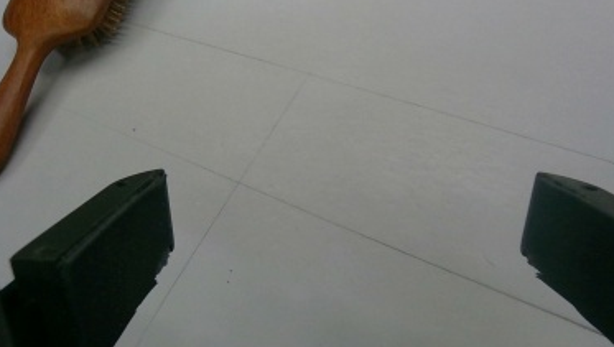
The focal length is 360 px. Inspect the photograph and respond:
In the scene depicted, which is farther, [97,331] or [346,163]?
[346,163]

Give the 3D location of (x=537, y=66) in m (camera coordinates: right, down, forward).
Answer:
(0.150, -0.070, 0.227)

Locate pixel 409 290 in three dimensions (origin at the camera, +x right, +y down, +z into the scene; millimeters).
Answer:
(49, 56, 171)

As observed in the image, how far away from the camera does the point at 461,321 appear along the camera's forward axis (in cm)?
16.2

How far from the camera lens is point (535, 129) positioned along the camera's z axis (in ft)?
0.674

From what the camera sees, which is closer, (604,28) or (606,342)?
(606,342)

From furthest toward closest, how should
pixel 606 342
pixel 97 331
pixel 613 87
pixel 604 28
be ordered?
pixel 604 28
pixel 613 87
pixel 606 342
pixel 97 331

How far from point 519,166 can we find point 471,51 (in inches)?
3.59

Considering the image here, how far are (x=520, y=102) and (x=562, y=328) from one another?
12.8 cm

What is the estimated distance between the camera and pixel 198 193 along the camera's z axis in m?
0.209

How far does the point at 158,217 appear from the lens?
0.087 meters

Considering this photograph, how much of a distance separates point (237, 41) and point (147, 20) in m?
0.090

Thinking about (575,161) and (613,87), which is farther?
(613,87)

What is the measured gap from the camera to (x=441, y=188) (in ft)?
0.636

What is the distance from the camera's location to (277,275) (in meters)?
0.181

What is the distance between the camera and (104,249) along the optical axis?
0.067 m

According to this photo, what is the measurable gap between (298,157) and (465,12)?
6.69 inches

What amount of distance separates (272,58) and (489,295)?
200 millimetres

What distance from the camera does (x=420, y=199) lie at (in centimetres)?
19.2

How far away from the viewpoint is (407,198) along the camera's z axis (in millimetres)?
193

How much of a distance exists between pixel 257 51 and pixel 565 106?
20.4cm

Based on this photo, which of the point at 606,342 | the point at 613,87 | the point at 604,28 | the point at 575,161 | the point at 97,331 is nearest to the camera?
the point at 97,331

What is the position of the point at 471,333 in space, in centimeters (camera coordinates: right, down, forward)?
(7.3, 7.1, 15.9)
